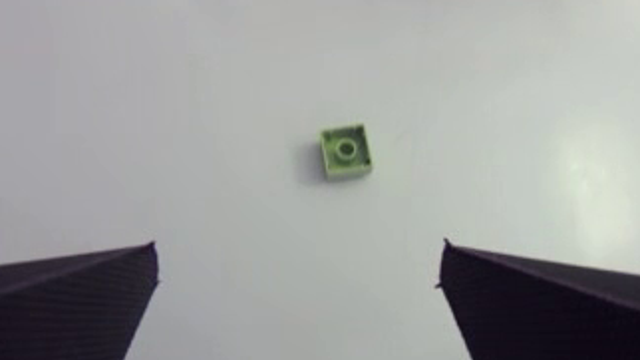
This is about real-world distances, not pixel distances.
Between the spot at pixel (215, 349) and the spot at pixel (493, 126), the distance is 0.261 m.
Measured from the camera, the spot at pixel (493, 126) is 0.329 m away.
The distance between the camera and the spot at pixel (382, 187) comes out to 0.318 m.
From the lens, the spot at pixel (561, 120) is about 0.330 m away.
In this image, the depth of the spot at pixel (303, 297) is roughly 0.299 m.
